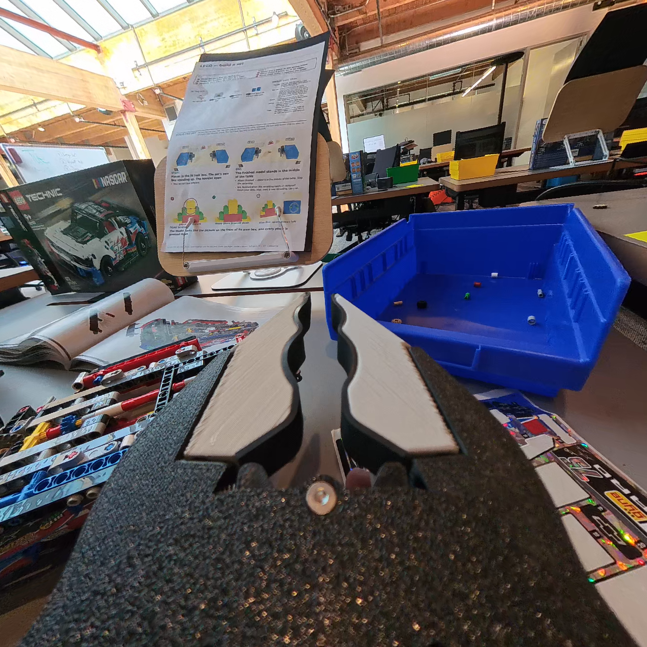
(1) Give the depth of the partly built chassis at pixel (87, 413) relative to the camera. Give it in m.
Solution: 0.191 meters
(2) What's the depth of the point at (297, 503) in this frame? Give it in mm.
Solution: 51 millimeters
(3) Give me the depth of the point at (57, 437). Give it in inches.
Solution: 6.5 inches
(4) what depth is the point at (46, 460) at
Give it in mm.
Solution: 152 millimeters
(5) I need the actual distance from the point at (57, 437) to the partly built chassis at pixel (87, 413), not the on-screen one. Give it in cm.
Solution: 2.7 centimeters
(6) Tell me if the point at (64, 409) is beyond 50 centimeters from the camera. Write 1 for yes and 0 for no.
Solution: 0
